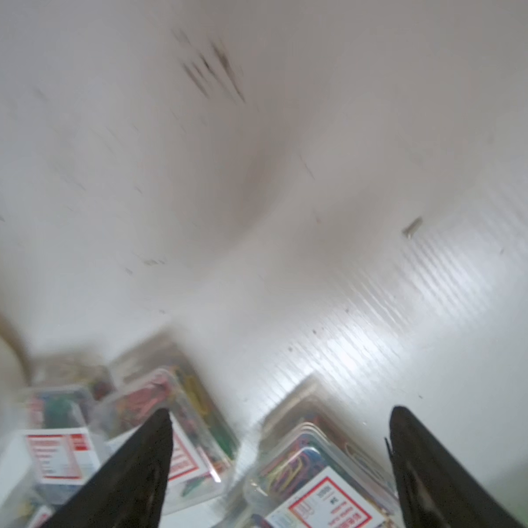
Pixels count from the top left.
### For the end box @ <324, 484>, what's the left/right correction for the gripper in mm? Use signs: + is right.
+24

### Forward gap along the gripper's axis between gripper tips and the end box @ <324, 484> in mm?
27

